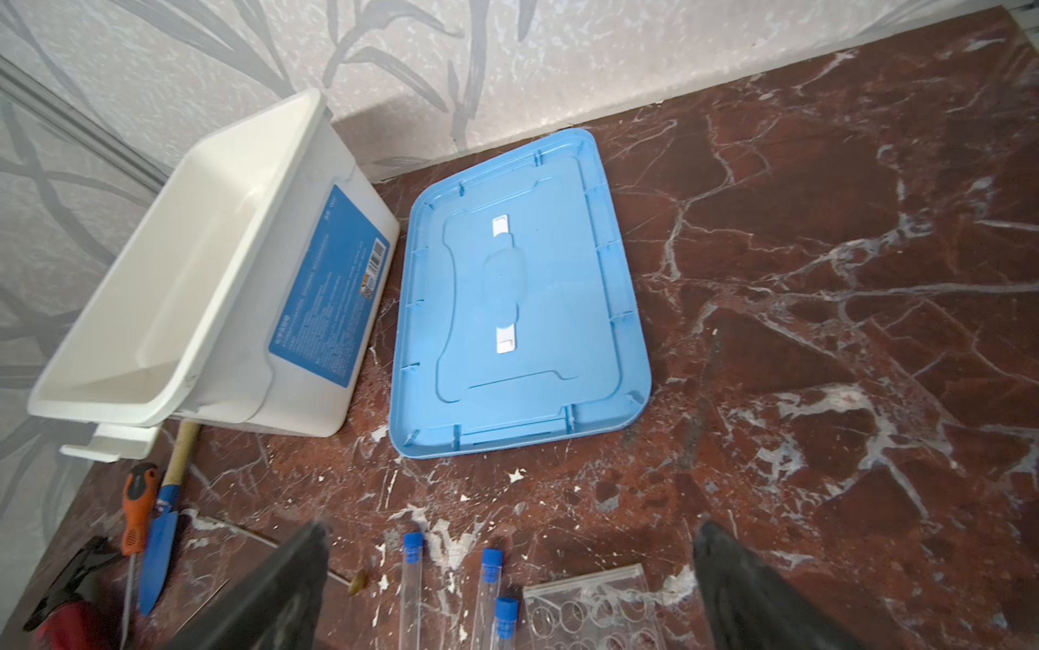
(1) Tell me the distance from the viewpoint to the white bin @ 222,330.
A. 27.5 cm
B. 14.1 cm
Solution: A.
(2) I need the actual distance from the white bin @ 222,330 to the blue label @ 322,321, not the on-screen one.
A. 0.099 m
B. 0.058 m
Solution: A.
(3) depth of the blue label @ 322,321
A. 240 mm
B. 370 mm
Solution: B.
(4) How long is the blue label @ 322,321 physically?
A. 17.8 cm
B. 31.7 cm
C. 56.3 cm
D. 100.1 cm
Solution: A.
